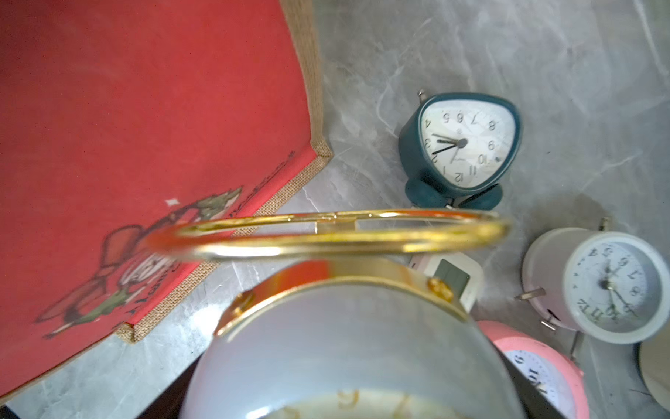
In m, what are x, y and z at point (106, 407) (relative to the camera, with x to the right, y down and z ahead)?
(-0.209, 0.169, 0.225)

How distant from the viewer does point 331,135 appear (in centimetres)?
25.6

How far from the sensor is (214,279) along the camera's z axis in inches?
9.38

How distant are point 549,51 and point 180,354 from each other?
0.47 m

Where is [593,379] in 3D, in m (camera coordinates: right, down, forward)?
(0.240, 0.147, 0.229)

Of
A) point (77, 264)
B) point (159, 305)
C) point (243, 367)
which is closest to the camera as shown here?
point (243, 367)

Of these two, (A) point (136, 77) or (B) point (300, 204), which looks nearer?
(A) point (136, 77)

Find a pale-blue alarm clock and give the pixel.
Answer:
[350,337]

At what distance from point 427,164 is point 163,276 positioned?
219 mm

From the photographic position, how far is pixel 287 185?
247 millimetres

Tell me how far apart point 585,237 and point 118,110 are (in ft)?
0.97

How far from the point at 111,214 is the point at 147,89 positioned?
1.96 inches

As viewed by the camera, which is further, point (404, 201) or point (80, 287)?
point (404, 201)

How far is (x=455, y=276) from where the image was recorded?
21.1 centimetres

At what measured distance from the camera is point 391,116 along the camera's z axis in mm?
259

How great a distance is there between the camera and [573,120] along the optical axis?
0.848ft

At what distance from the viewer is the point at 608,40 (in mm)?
269

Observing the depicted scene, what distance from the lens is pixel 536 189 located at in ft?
0.82
